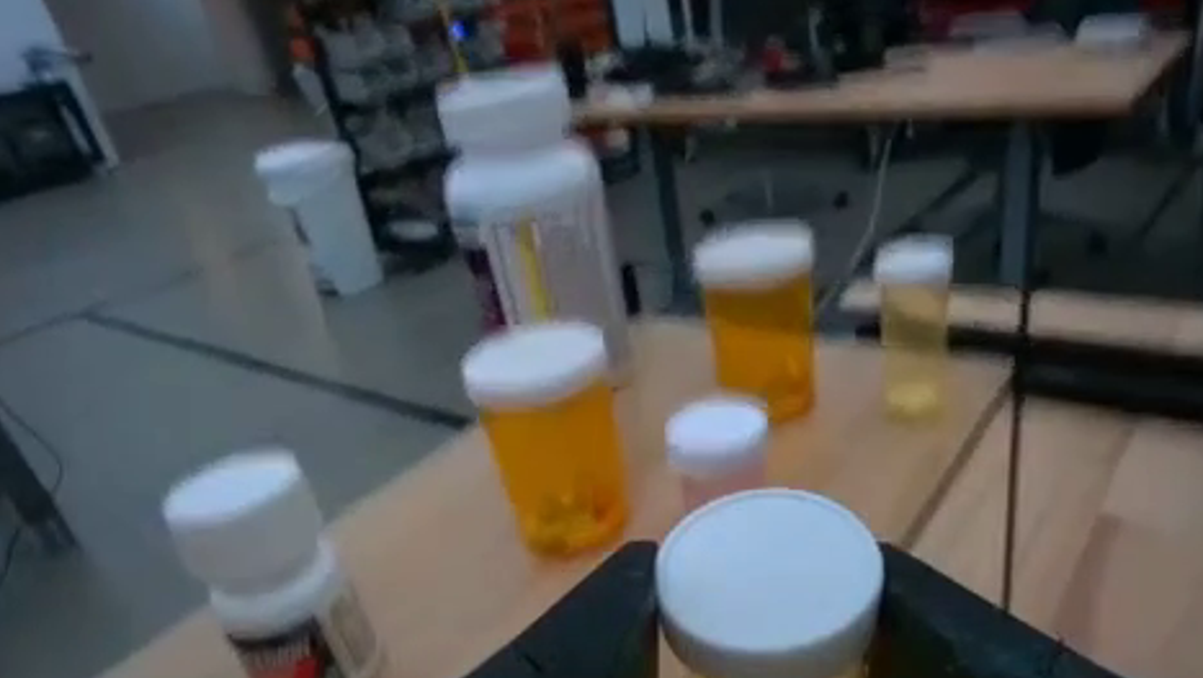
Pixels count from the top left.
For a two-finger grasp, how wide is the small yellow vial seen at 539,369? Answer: It measures about 1.5 in.
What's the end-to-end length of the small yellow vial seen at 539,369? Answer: 3.0 in.
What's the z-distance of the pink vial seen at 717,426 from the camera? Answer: Close to 8.4 in.
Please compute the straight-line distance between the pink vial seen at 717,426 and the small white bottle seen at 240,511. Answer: The distance is about 4.7 in.
